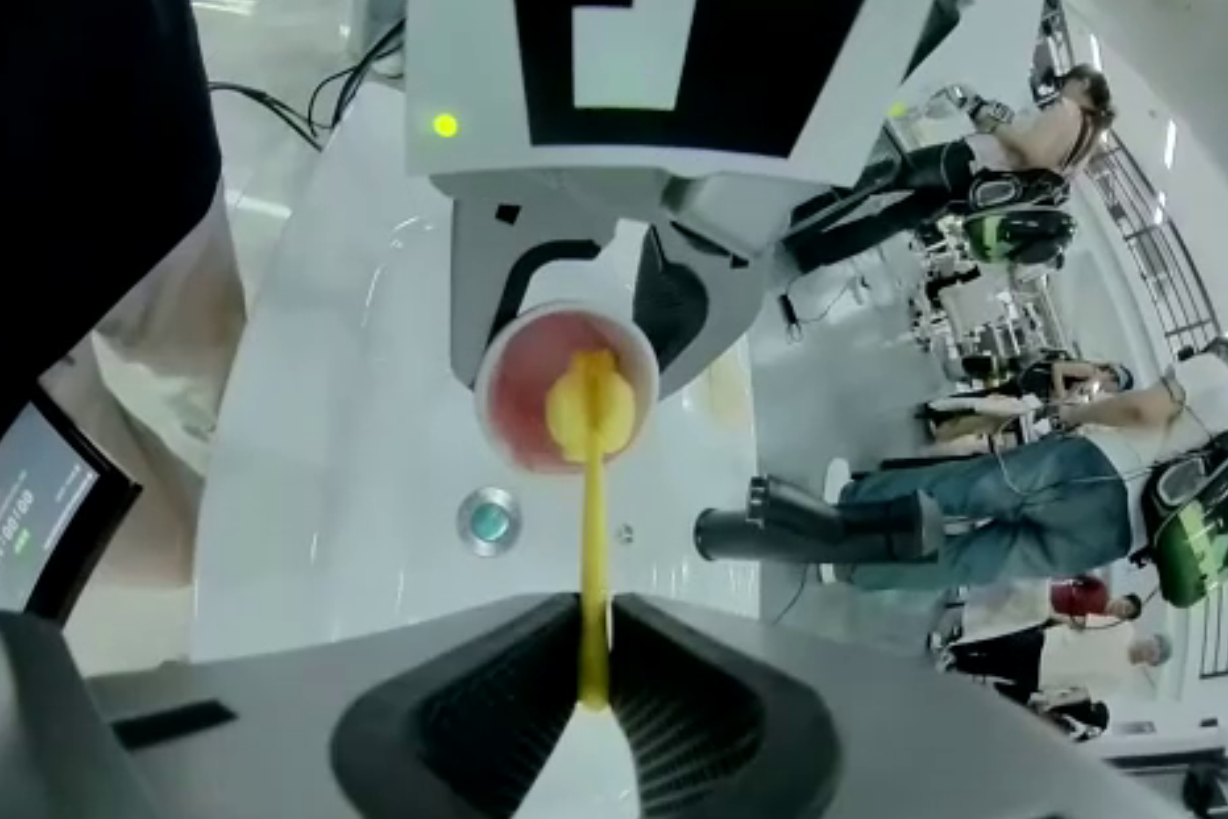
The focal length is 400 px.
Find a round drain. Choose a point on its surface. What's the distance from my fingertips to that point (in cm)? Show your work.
Where the fingertips would meet: pixel (573, 587), depth ≈ 10.7 cm
Round drain: pixel (483, 517), depth ≈ 23.8 cm
Ahead = object depth − fingertip depth = 23.8 − 10.7 = 13.1 cm
Right of the fingertips ≈ -6.5 cm
Down from the fingertips ≈ 2.0 cm
Total distance = √(ahead² + right² + down²) = √(13.1² + (-6.5)² + 2.0²) = 14.8 cm
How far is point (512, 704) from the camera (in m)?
0.067
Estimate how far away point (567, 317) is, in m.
0.154
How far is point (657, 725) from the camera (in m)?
0.078
